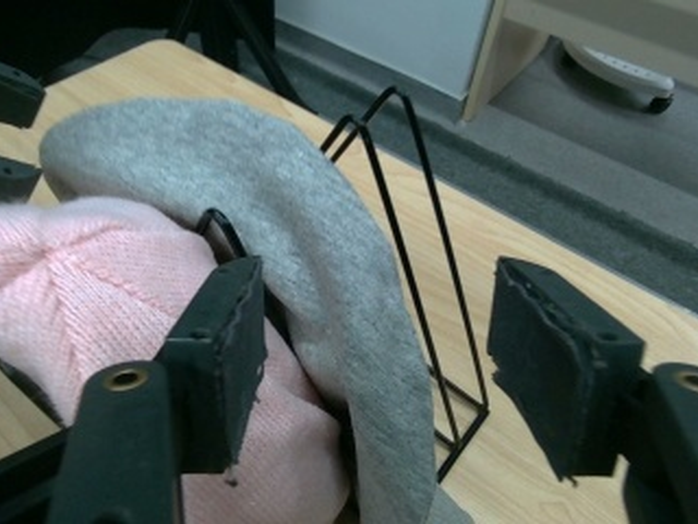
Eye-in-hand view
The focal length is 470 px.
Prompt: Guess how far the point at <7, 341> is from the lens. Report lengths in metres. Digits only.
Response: 0.096

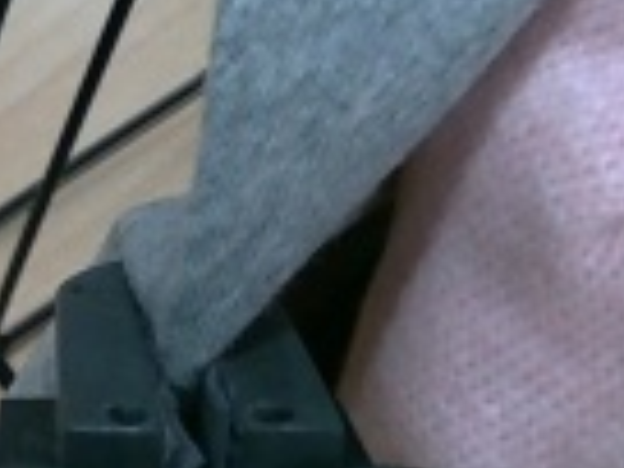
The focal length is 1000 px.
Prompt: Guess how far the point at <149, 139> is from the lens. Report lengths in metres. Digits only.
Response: 0.266

